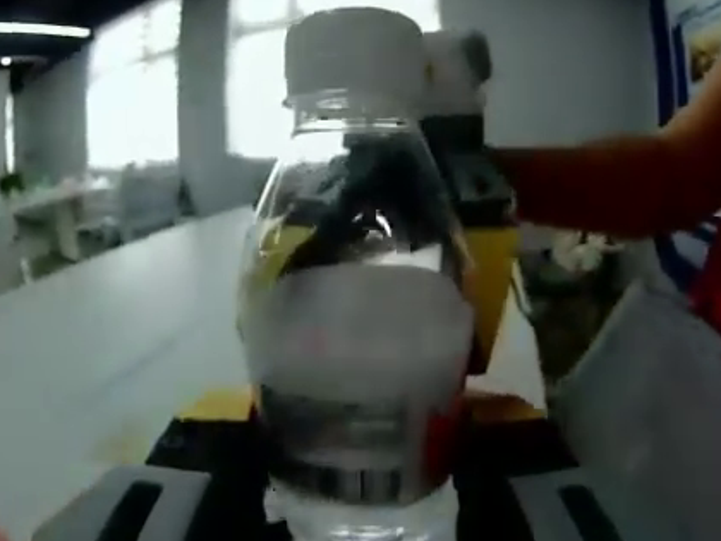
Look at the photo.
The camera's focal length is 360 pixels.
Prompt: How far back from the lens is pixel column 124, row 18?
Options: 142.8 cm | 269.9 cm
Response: 269.9 cm

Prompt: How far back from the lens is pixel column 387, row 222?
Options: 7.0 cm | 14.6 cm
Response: 7.0 cm

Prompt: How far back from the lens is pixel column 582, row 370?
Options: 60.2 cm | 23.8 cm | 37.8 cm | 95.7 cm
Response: 37.8 cm

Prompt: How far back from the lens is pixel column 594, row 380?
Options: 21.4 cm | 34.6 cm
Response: 34.6 cm

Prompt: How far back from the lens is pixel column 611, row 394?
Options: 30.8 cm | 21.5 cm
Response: 30.8 cm

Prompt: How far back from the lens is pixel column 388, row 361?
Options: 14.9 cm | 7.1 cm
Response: 7.1 cm

